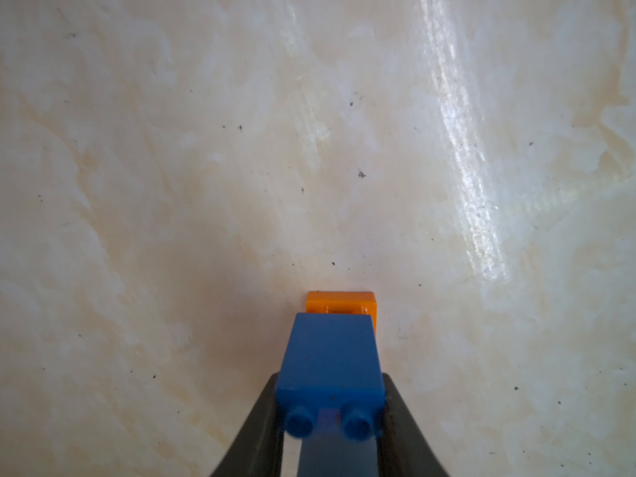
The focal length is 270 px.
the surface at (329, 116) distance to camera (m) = 0.11
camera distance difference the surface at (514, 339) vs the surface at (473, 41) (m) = 0.03
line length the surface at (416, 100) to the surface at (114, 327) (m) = 0.18
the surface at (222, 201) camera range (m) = 0.12
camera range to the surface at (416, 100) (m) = 0.10
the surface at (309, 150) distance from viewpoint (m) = 0.11
